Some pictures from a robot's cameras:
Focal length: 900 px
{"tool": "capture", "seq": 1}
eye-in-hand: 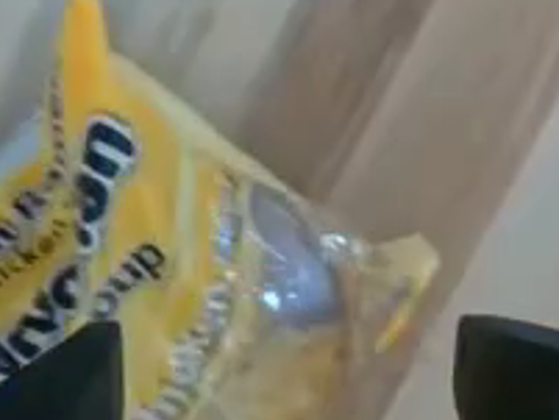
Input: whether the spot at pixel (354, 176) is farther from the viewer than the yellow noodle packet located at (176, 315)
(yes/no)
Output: yes
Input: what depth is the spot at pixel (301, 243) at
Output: 19.5 centimetres
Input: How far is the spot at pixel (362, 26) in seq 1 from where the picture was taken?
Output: 22.9 centimetres
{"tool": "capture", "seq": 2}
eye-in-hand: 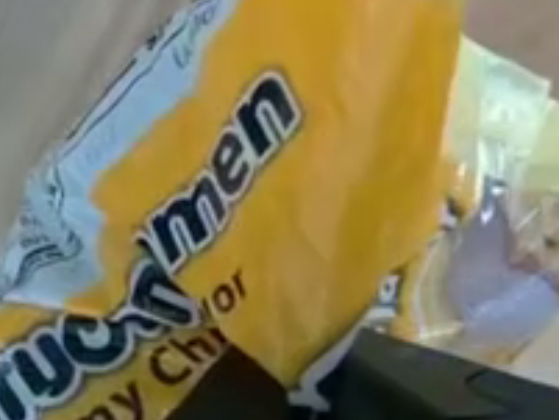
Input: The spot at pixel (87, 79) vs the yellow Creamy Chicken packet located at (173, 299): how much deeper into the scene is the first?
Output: 7.8 centimetres
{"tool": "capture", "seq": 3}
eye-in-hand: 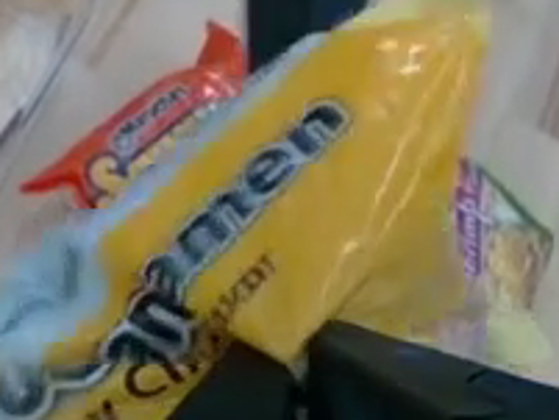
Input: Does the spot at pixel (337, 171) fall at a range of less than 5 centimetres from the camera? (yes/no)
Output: no
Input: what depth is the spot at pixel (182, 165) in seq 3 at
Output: 10.7 centimetres
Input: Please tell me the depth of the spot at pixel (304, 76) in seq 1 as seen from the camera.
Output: 22.7 centimetres
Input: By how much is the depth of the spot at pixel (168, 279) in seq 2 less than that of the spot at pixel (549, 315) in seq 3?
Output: 35.9 centimetres
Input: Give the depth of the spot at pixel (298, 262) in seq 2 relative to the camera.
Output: 9.7 centimetres
